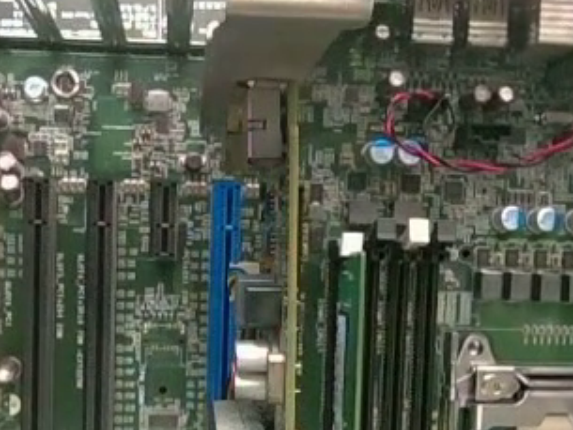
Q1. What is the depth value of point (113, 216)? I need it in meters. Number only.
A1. 0.240

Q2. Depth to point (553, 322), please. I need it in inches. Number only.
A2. 10.4

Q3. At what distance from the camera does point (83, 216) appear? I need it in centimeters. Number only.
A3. 24.2

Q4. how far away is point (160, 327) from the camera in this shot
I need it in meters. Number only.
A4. 0.243

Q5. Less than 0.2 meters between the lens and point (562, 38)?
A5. Nope

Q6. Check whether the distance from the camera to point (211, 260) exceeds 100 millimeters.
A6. Yep

